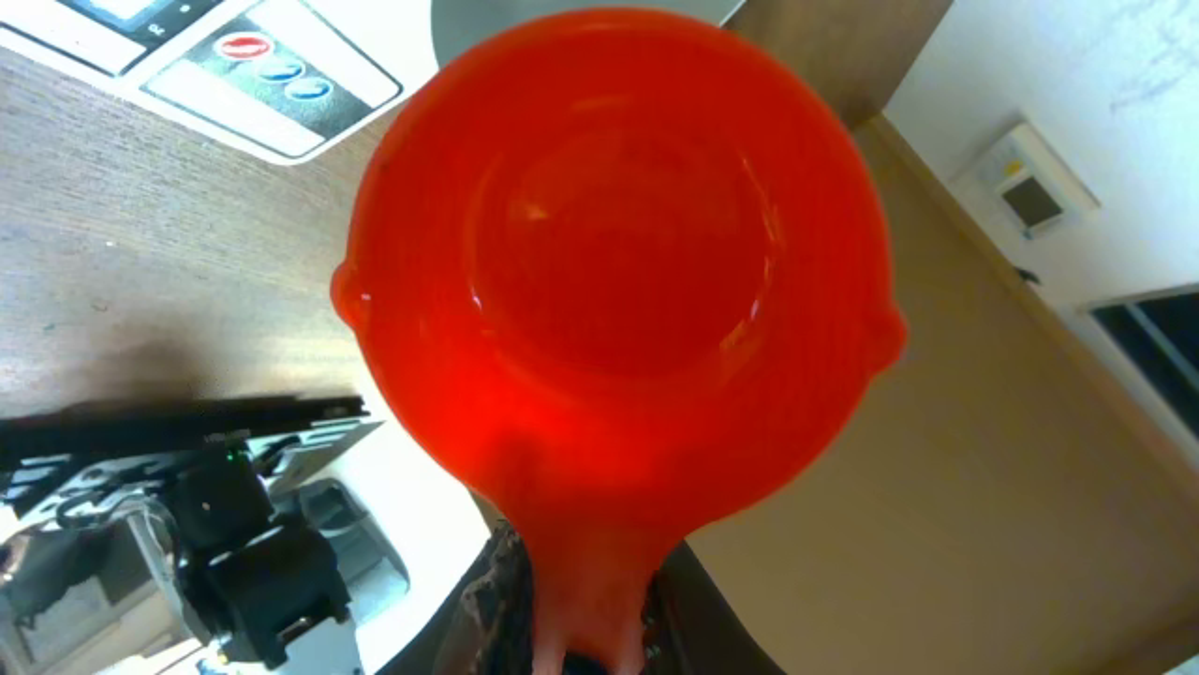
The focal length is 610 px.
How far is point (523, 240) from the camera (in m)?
0.09
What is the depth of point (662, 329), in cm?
9.0
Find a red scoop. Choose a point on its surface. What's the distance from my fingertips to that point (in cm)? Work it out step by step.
Where the fingertips would meet: pixel (595, 554), depth ≈ 9.5 cm
Red scoop: pixel (613, 278), depth ≈ 8.9 cm
Ahead = object depth - fingertip depth = 8.9 - 9.5 = -0.6 cm
Right of the fingertips ≈ 0.3 cm
Down from the fingertips ≈ -4.2 cm
Distance = √(ahead² + right² + down²) = √((-0.6)² + 0.3² + (-4.2)²) = 4.3 cm
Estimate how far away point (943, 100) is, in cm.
73.4
